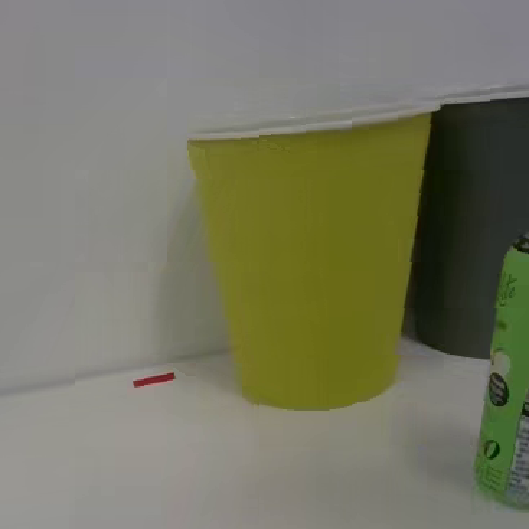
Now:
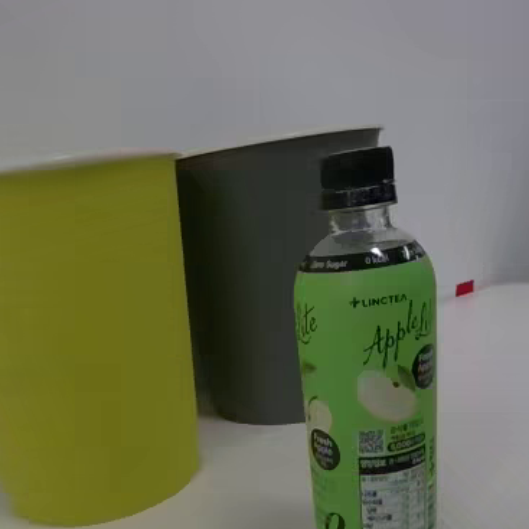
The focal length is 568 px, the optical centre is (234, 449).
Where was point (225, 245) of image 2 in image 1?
[460, 189]
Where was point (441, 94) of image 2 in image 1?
out of view
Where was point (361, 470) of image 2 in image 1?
[523, 411]
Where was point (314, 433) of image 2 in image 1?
[493, 375]
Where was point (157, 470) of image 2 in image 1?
[358, 378]
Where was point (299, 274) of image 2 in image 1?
[511, 249]
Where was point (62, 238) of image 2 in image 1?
[327, 186]
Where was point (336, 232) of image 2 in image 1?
out of view
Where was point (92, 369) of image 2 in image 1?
[326, 291]
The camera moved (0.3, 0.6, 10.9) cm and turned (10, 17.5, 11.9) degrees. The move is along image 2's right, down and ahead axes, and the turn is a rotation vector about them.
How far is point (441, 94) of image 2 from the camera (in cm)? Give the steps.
Match in image 1: out of view, so can't triangulate
Depth ≈ 72.6 cm
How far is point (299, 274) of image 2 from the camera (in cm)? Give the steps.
Match in image 1: (511, 249)
Lens distortion: small
Without the rotation = (511, 249) rotated by (-10, -17.5, -11.9) degrees = (281, 338)
Disparity in y = 338 − 274 = 64 px
Pixels from centre = 338 − 449 = -111 px
Depth = (focal length × move down − pixels from centre × move ahead) ÷ disparity = (568 × 0.6 − (-111) × 10.9) ÷ 64 = (340.8 − (-1209.9)) ÷ 64 = 1550.7 ÷ 64 = 24.2 cm
